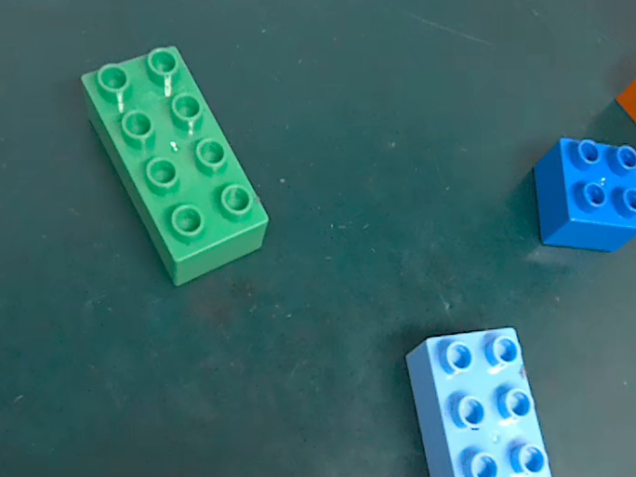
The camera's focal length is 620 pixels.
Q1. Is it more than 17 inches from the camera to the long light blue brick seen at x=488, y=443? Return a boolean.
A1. False

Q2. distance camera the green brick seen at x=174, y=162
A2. About 7.4 inches

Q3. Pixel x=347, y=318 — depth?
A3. About 8.0 inches

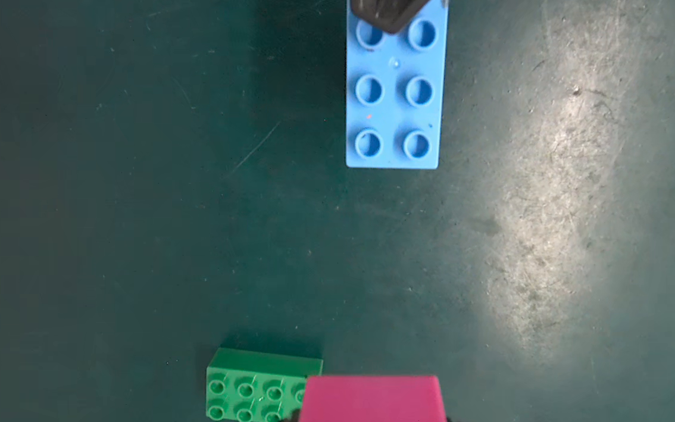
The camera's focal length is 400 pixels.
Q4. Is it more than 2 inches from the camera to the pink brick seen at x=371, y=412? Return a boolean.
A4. True

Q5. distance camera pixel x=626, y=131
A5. About 7.7 inches

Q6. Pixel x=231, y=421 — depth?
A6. About 10.2 inches

